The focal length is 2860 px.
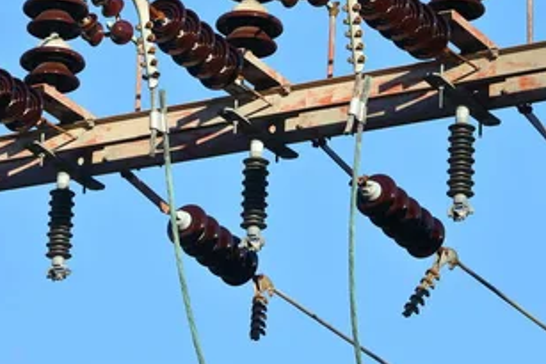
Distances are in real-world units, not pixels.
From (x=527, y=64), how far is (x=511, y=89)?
211 millimetres

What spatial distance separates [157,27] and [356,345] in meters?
2.52

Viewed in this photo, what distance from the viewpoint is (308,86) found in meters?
16.6

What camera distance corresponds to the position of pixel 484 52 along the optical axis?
16054 mm

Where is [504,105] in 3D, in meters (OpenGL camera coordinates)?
(1.31, 0.43, -16.14)

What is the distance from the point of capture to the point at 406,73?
1633 centimetres

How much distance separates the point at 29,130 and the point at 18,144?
14cm

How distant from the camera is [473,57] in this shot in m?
16.1

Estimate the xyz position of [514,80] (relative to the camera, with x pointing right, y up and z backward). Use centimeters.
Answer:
(135, 57, -1595)

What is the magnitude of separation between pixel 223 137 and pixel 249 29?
2.36 ft

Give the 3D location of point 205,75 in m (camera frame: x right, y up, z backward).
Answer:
(-0.39, 0.62, -16.65)

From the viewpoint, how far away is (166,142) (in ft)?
53.9

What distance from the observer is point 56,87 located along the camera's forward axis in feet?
58.1

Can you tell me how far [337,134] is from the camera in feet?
53.8

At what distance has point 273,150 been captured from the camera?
55.6ft

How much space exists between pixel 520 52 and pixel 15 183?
3.51 metres

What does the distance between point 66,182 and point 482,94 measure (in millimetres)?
2859

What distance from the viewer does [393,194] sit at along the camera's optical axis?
17324 mm
